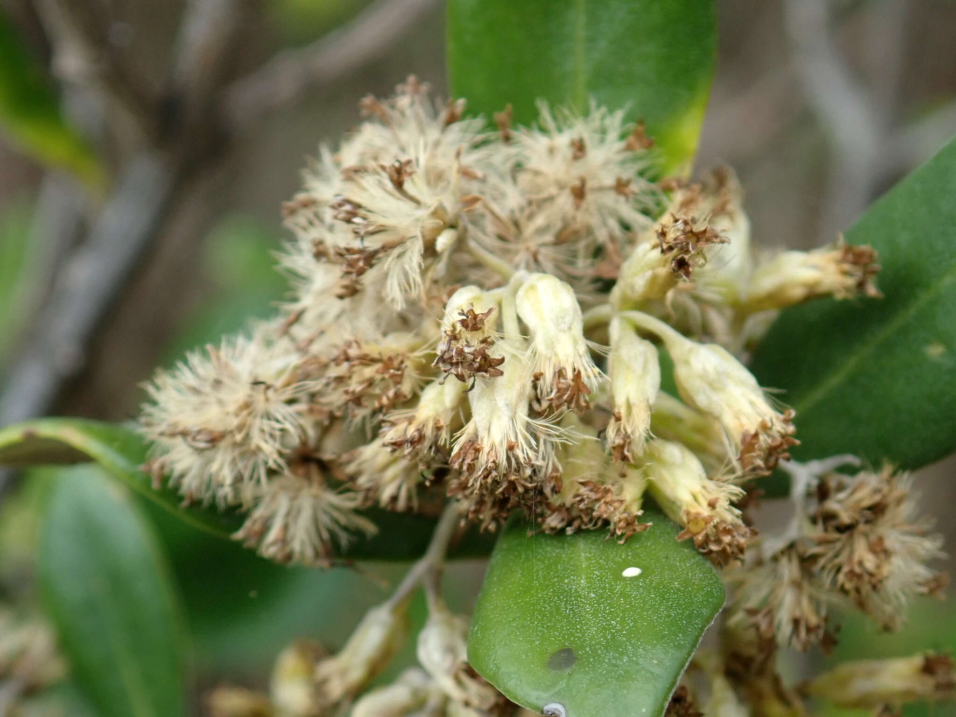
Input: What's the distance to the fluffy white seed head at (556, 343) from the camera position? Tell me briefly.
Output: Estimated at 9.1 cm.
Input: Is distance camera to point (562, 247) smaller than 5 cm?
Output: nope
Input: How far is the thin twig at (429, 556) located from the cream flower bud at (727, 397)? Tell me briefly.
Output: I get 2.7 cm.
